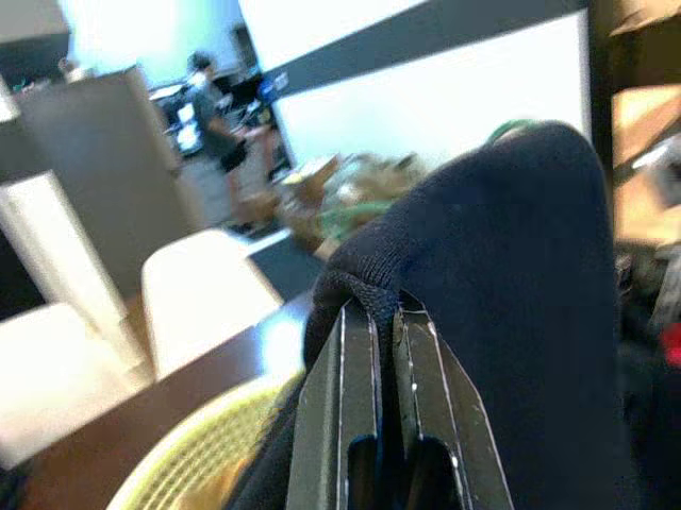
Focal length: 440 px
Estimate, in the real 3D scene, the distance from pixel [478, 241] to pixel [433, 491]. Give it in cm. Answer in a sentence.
It's about 7 cm.
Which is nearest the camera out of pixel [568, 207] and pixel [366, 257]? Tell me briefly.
Looks like pixel [366, 257].
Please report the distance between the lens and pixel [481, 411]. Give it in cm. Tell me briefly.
Roughly 7 cm.
